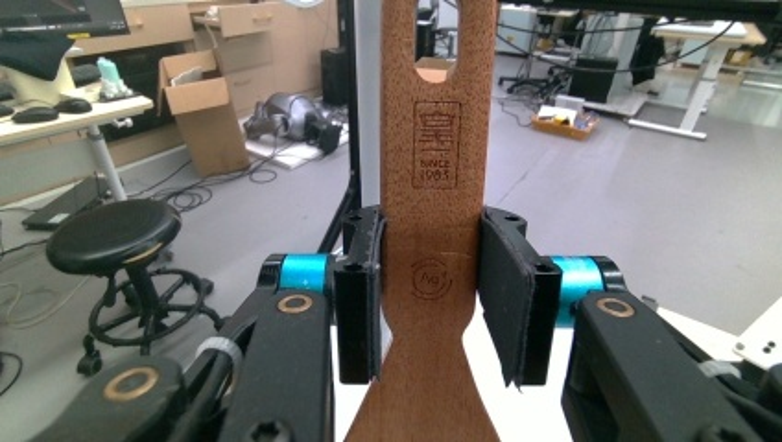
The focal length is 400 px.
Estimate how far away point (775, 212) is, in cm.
200.6
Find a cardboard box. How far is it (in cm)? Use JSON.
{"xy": [200, 98], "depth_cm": 188.8}
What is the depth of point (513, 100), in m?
3.448
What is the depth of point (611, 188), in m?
2.178
